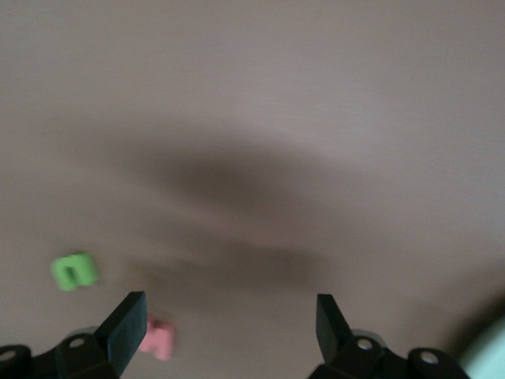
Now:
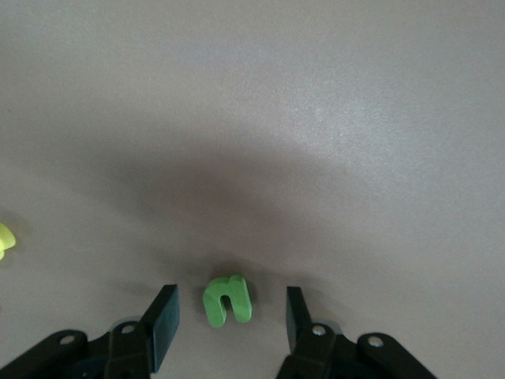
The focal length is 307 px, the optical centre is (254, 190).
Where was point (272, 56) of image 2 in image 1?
[76, 85]
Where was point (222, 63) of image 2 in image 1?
[42, 93]
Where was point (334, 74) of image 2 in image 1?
[123, 94]
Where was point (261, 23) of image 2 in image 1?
[64, 61]
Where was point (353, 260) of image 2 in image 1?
[162, 233]
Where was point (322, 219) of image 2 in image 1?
[133, 204]
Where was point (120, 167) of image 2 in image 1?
out of view
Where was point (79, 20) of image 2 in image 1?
out of view
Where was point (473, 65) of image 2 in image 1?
[224, 78]
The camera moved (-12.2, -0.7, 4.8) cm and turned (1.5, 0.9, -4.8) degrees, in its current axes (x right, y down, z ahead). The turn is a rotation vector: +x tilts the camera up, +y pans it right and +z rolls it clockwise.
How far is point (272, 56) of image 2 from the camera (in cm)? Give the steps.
In image 1: (76, 85)
Lens distortion: small
Corrected for the turn = (76, 85) rotated by (-1.5, -0.9, 4.8) degrees = (80, 78)
Parallax in x = 80 - 272 = -192 px
Pixels from centre = 80 - 254 = -174 px
Depth = (focal length * move right - pixels from centre * move ahead) / parallax = (307 * (-12.2) - (-174) * 4.8) / (-192) = (-3745.4 - (-835.2)) / (-192) = -2910.2 / (-192) = 15.2 cm
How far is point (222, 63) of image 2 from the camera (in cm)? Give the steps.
In image 1: (42, 93)
Lens distortion: small
Corrected for the turn = (42, 93) rotated by (-1.5, -0.9, 4.8) degrees = (45, 83)
Parallax in x = 45 - 222 = -177 px
Pixels from centre = 45 - 254 = -209 px
Depth = (focal length * move right - pixels from centre * move ahead) / parallax = (307 * (-12.2) - (-209) * 4.8) / (-177) = (-3745.4 - (-1003.2)) / (-177) = -2742.2 / (-177) = 15.5 cm
